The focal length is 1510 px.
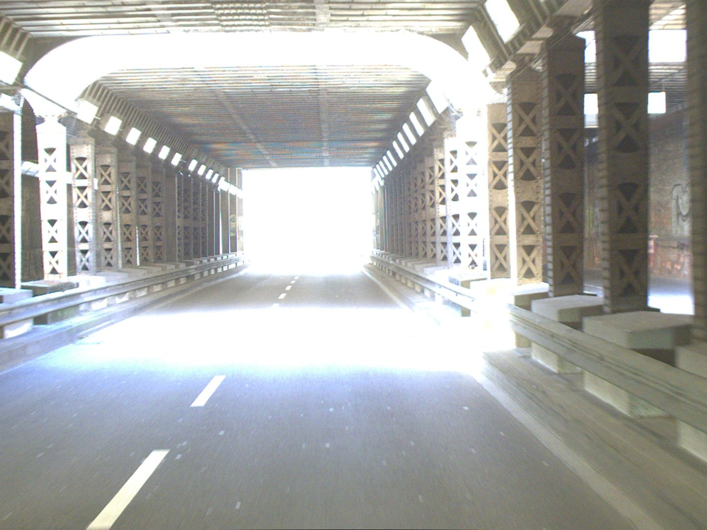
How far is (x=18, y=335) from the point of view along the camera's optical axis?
21.3 metres

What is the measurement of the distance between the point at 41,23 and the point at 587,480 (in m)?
14.6

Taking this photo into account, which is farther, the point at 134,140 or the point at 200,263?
the point at 200,263

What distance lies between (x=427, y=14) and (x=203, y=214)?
3289 centimetres

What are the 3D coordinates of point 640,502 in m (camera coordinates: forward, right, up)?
(8.95, 1.69, -1.39)

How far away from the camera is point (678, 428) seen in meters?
10.5

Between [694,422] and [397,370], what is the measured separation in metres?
8.99

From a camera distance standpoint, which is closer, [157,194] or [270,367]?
[270,367]

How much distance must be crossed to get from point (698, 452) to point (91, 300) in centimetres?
1939

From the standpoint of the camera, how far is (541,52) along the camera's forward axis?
1999 cm

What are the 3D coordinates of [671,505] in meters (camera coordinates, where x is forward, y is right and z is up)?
(8.09, 1.70, -1.27)

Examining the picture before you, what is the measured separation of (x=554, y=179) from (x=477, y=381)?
494 centimetres

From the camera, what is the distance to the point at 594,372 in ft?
41.4

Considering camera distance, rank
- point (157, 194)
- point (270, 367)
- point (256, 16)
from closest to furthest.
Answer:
point (270, 367) < point (256, 16) < point (157, 194)

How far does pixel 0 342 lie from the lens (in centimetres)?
2084

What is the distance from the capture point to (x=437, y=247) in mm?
42219

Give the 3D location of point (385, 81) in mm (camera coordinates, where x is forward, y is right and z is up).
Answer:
(31541, 681, 3802)

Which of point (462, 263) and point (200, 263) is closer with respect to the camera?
point (462, 263)

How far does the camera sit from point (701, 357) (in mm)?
9330

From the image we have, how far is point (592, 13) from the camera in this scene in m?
16.3

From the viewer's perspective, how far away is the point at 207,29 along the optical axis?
76.6 ft

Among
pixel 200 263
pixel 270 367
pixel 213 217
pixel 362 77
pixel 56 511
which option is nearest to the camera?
pixel 56 511

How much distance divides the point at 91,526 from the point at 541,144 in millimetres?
13235
